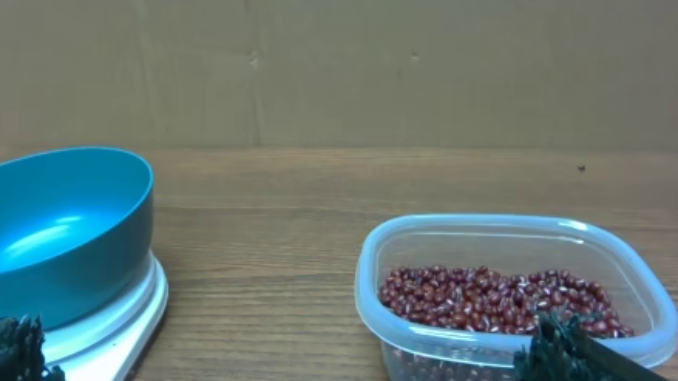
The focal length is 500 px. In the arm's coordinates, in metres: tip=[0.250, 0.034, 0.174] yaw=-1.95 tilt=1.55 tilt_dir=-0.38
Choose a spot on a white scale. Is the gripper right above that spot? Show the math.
White scale: at (98, 346)
Where the gripper would land: below the image
Error right in the image ≈ -0.134 m
Error up in the image ≈ 0.164 m
Image right, in the arm's axes = (cos(yaw), sin(yaw)) = (cos(-1.95), sin(-1.95)) = (-0.370, -0.929)
Image up, in the arm's axes = (-sin(yaw), cos(yaw)) = (0.929, -0.370)
Move = error right × image right + error up × image up = -0.134 × (-0.370, -0.929) + 0.164 × (0.929, -0.370) = (0.202, 0.064) m
New position = tip + move = (0.250, 0.034) + (0.202, 0.064) = (0.452, 0.098) m
Length of the move = √(0.202² + 0.064²) = 0.212 m
Lined up (within 0.02 m)? 0.212 ≥ 0.02, so no
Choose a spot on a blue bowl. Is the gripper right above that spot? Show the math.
Blue bowl: at (22, 246)
Where the gripper would land: below the image
Error right in the image ≈ -0.223 m
Error up in the image ≈ 0.255 m
Image right, in the arm's axes = (cos(yaw), sin(yaw)) = (cos(-1.95), sin(-1.95)) = (-0.370, -0.929)
Image up, in the arm's axes = (-sin(yaw), cos(yaw)) = (0.929, -0.370)
Move = error right × image right + error up × image up = -0.223 × (-0.370, -0.929) + 0.255 × (0.929, -0.370) = (0.319, 0.113) m
New position = tip + move = (0.250, 0.034) + (0.319, 0.113) = (0.569, 0.147) m
Length of the move = √(0.319² + 0.113²) = 0.338 m
Lined up (within 0.02 m)? 0.338 ≥ 0.02, so no
